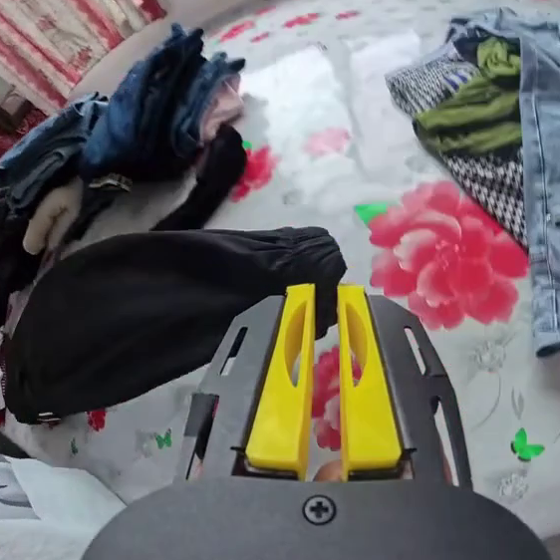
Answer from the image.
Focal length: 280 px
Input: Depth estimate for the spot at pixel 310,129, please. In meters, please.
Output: 0.439 m
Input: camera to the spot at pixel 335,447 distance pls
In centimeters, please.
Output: 24.7 cm
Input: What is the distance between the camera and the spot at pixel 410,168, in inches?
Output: 12.9 in
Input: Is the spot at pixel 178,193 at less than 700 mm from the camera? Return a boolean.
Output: true
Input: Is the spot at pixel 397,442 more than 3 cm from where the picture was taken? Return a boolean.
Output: true
